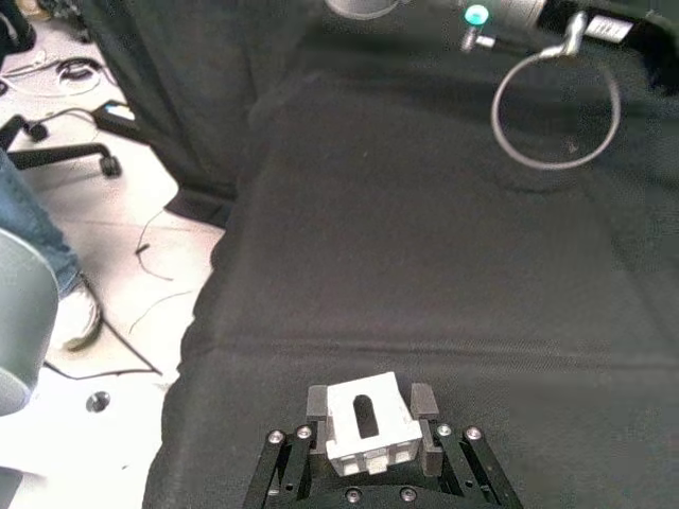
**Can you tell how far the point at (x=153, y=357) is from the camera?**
Looking through the camera, the point at (x=153, y=357) is about 1.03 metres away.

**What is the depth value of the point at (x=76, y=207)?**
In camera coordinates, the point at (x=76, y=207) has a depth of 1.37 metres.

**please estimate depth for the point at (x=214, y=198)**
The depth of the point at (x=214, y=198) is 1.35 metres.

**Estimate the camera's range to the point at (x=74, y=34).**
The estimated depth of the point at (x=74, y=34) from the camera is 2.09 metres.

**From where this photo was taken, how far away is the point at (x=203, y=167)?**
The range from the camera to the point at (x=203, y=167) is 1.22 metres.

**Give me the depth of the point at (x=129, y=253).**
The point at (x=129, y=253) sits 1.25 metres from the camera.

